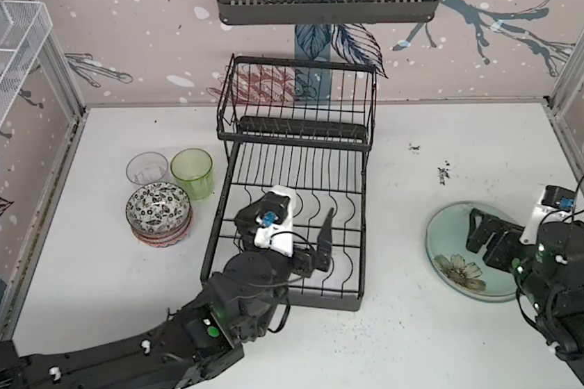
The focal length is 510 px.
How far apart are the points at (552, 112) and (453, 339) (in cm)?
67.9
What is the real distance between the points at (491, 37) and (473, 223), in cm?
54.1
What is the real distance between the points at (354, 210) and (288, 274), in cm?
36.0
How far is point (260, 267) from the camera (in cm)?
57.8
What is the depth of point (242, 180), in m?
1.063
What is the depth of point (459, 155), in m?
1.131
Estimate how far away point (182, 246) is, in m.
0.978
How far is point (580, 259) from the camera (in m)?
0.583
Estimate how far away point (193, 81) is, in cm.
123.2
